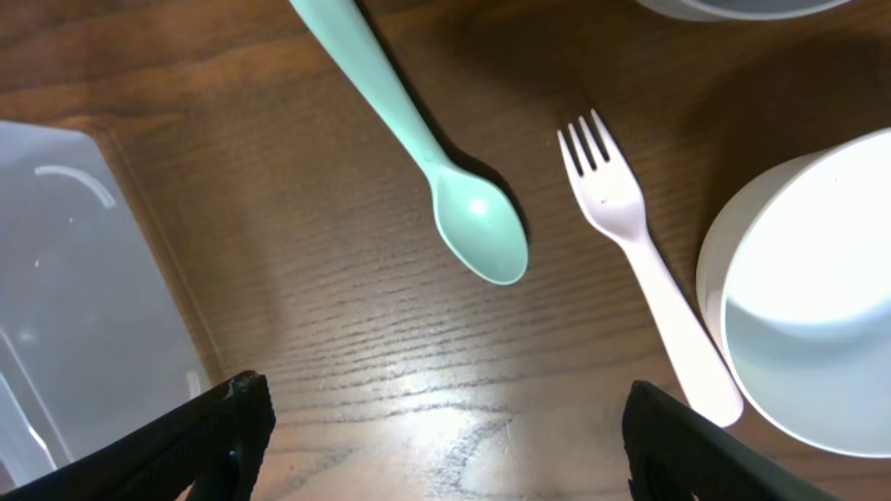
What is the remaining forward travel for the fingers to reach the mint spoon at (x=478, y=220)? 11.2 cm
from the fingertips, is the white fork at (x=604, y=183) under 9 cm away no
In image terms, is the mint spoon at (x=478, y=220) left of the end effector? no
